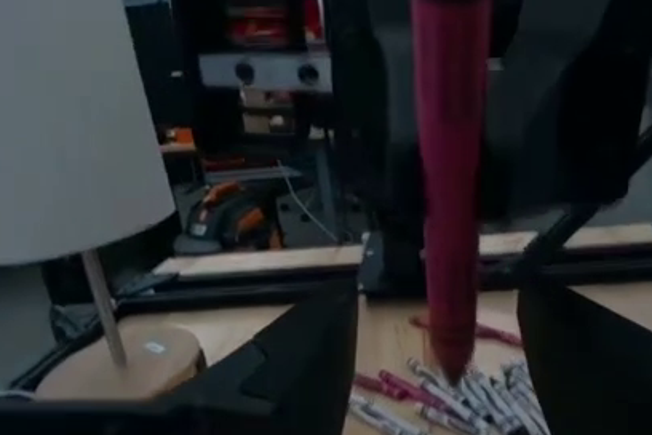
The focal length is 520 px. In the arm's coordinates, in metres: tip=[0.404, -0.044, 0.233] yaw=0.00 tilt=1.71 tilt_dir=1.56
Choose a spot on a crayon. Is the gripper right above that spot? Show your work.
Crayon: pixel (446, 157)
Spot straight below the gripper: (448, 299)
Error right in the picture ≈ 0.000 m
Error up in the picture ≈ -0.033 m (measured in the arm's xy plane; from this camera angle, the point appears above the landing spot)
Picture right, in the arm's axes = (cos(yaw), sin(yaw)) = (cos(0.00), sin(0.00)) = (1.000, 0.000)
Picture up, in the arm's axes = (-sin(yaw), cos(yaw)) = (0.000, 1.000)
Move = error right × picture right + error up × picture up = 0.000 × (1.000, 0.000) + (-0.033) × (0.000, 1.000) = (0.000, -0.033) m
Goal = tip + move = (0.404, -0.044) + (0.000, -0.033) = (0.404, -0.077) m
Distance to move = √(0.000² + (-0.033)²) = 0.033 m
Lined up (within 0.02 m)? 0.033 ≥ 0.02, so no
